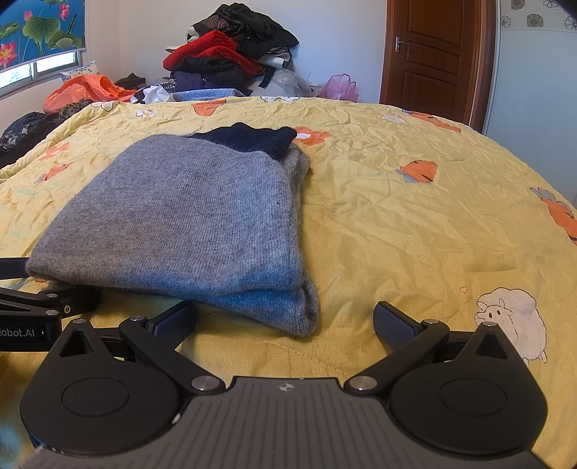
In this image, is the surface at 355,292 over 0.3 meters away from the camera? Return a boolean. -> false
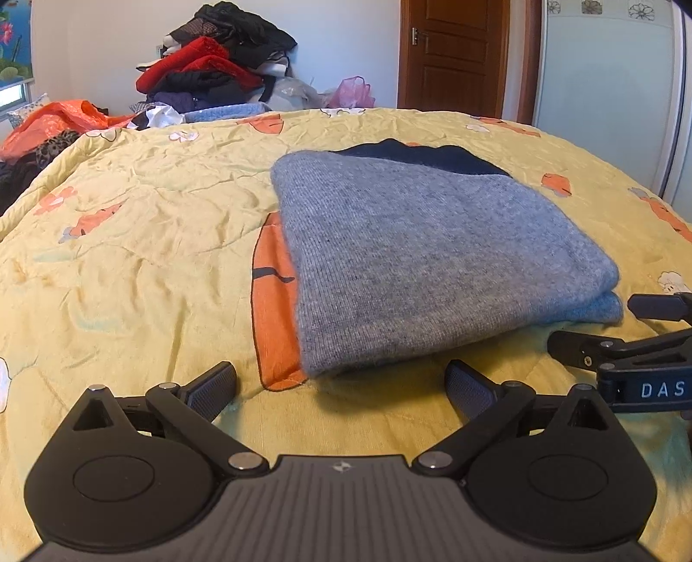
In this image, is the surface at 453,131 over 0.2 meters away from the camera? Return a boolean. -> true
